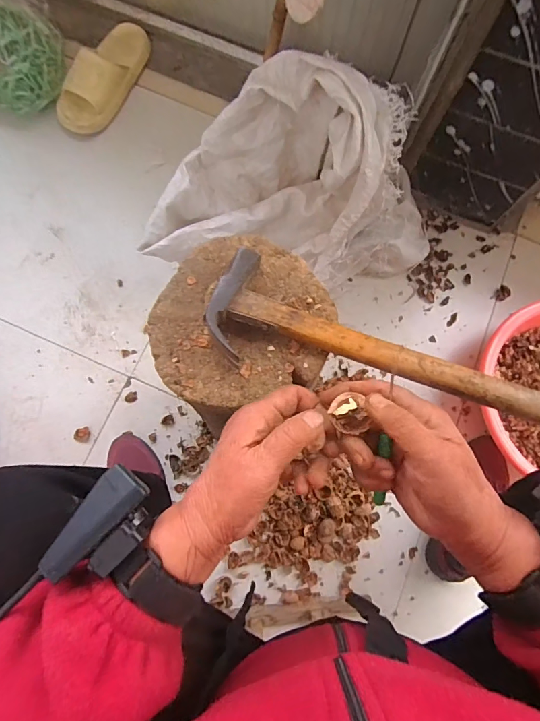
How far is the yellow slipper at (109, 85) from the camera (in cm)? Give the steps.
Edge pixels: (134, 24), (69, 132)
Real size across the line of sight: about 27.4 cm
Size in the image = sqrt((134 - 69)^2 + (132 - 24)^2) = 126 px
Focal length: about 410 px
Depth = focal length * real size / size in the image = 410 * 27.4 / 126 = 89.2 cm
